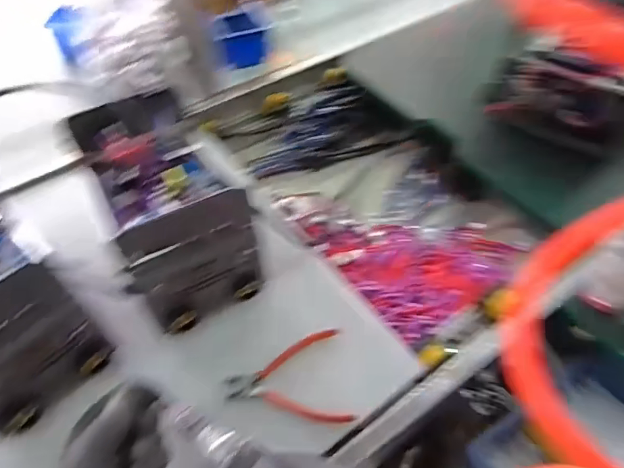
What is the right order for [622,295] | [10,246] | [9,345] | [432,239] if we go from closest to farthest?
[9,345] < [10,246] < [622,295] < [432,239]

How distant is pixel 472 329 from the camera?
2.064 feet

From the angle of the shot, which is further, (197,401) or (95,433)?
(197,401)

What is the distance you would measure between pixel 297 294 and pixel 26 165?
623 mm

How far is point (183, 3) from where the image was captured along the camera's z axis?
2.638 feet

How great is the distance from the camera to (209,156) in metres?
0.617

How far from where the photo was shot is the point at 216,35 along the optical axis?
0.875 meters

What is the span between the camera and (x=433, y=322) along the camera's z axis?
637 millimetres

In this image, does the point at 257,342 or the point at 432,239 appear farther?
the point at 432,239

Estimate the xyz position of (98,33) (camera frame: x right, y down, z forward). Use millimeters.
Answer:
(-352, -330, 783)

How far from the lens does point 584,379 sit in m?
0.619

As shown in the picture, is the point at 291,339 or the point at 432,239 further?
the point at 432,239

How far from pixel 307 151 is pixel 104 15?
40.1 cm

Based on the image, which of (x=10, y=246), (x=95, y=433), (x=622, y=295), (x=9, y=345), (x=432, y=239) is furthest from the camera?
(x=432, y=239)

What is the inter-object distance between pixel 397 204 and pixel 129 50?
521mm

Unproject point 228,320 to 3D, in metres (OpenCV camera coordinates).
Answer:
(-0.103, 0.107, 0.587)

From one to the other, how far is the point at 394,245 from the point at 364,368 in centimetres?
23.0

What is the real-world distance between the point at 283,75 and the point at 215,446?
72.6 cm

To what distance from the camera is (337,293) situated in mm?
605

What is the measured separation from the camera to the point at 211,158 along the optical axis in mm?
616

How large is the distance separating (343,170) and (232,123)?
223 mm

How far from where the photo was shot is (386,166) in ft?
2.865

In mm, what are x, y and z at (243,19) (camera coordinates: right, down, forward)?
(-133, -418, 925)
